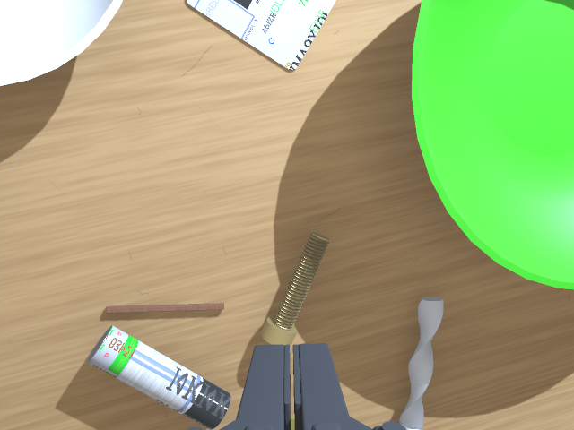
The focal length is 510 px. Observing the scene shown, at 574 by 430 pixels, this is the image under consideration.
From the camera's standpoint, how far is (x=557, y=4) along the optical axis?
23.2 cm

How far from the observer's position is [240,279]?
240 millimetres

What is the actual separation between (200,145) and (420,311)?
0.442ft

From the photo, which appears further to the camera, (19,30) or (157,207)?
(157,207)

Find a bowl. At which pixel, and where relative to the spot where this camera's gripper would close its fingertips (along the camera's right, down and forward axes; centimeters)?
(555, 133), offset (13.0, -9.1, 7.8)

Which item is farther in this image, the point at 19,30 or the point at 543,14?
the point at 543,14

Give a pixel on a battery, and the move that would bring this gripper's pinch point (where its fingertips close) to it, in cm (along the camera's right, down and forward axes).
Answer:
(160, 378), offset (-5.8, 2.1, 5.7)

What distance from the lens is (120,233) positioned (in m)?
0.226

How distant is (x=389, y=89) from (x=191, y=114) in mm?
90

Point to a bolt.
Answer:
(295,293)

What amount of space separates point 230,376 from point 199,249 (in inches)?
2.63

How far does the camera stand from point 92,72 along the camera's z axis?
21.0 cm

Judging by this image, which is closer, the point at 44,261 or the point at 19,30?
the point at 19,30

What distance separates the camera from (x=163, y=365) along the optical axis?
0.228 metres

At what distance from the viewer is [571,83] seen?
242mm

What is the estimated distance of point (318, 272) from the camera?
0.246 m

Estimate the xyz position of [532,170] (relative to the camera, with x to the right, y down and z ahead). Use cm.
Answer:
(12.1, -2.2, 24.8)

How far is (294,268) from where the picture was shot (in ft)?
0.798

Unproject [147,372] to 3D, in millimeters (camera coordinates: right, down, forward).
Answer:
(-61, 69, 223)

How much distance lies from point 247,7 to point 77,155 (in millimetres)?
95
